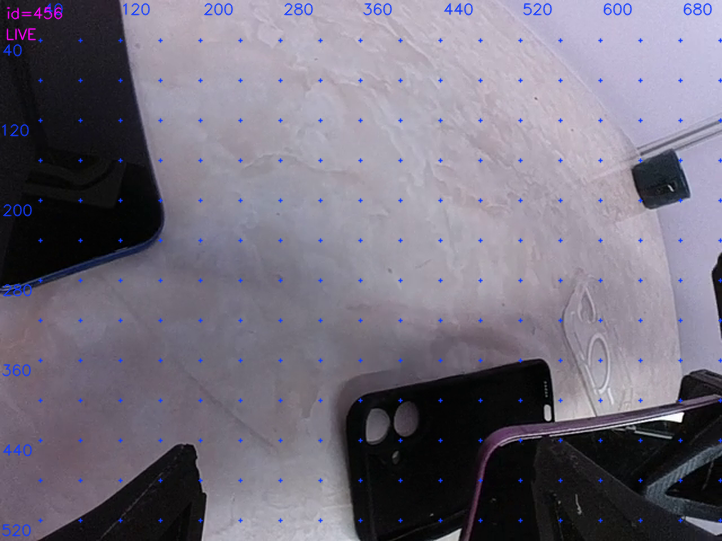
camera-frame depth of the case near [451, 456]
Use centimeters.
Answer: 18.0
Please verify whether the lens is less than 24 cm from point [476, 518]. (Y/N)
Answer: Y.
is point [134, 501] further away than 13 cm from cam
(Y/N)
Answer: N.
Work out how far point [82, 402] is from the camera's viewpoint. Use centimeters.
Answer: 10.3
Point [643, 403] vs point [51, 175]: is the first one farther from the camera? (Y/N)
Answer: Y.
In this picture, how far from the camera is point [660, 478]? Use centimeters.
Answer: 12.3
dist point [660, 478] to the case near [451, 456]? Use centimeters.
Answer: 10.3
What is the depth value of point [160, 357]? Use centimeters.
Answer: 12.2
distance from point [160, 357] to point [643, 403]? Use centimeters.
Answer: 49.1
